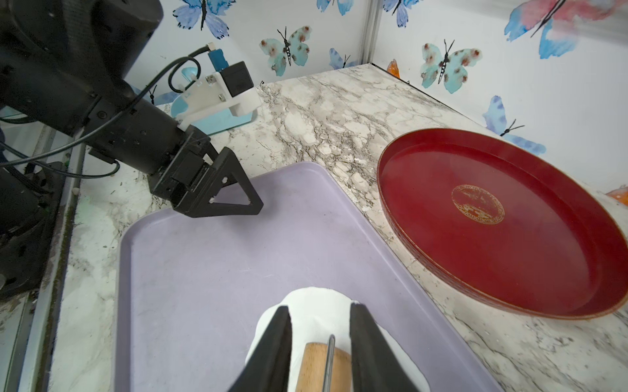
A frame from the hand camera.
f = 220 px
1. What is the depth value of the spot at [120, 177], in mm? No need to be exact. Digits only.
332
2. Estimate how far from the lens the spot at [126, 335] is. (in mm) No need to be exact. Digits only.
199
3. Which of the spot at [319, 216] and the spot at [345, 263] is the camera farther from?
spot at [319, 216]
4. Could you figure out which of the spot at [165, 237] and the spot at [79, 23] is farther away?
spot at [165, 237]
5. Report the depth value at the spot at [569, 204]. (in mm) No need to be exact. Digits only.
318
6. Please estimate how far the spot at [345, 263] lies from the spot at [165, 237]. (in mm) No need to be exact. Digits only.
220
